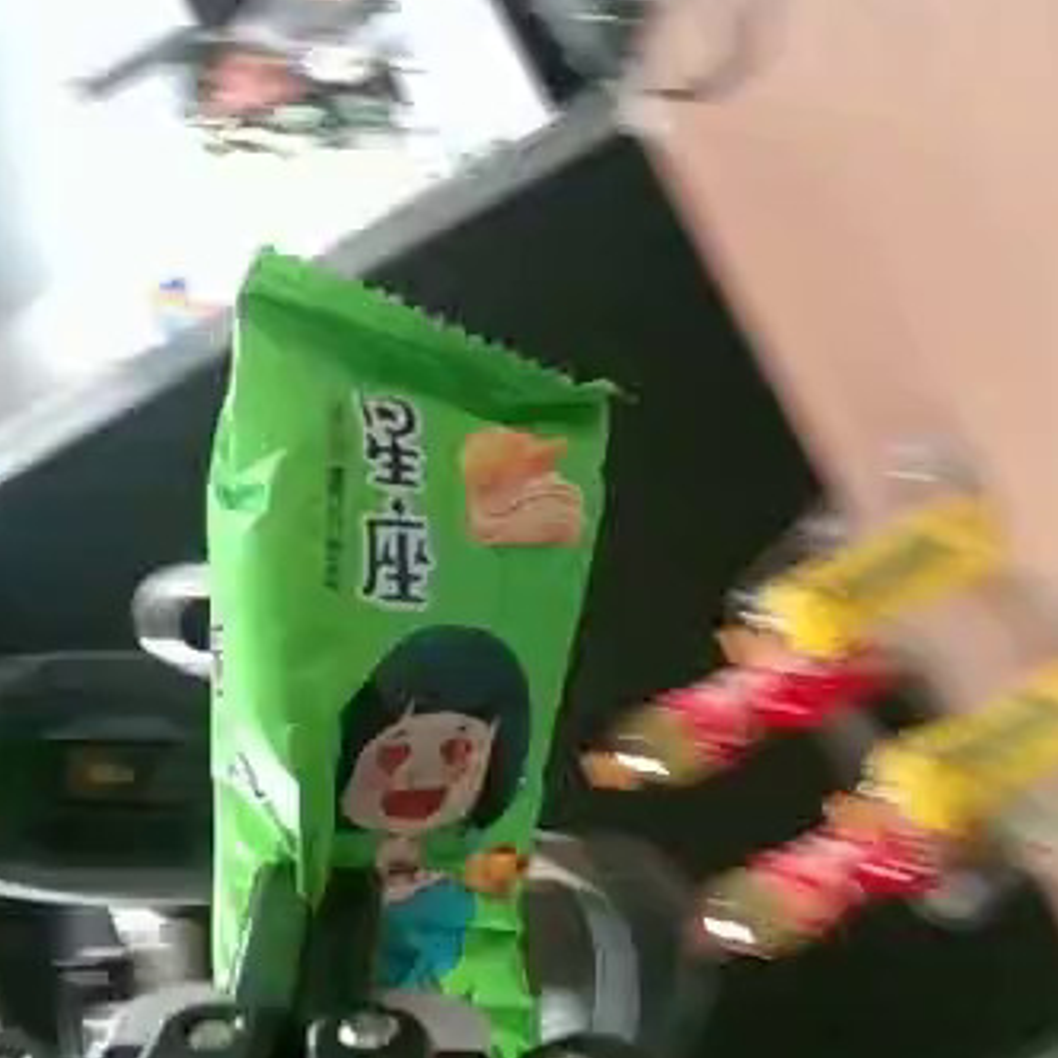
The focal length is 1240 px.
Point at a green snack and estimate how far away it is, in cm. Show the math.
Position in the image: (406, 470)
Edge pixels: (216, 633), (563, 677)
Apparent size = √((563 - 216)² + (677 - 633)²) = 350 px
Real size ≈ 4.2 cm
Distance from the camera = focal length × real size / apparent size = 1240 × 4.2 / 350 = 14.9 cm
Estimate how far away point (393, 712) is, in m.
0.145
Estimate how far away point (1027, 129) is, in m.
0.594
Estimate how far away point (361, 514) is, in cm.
14.3
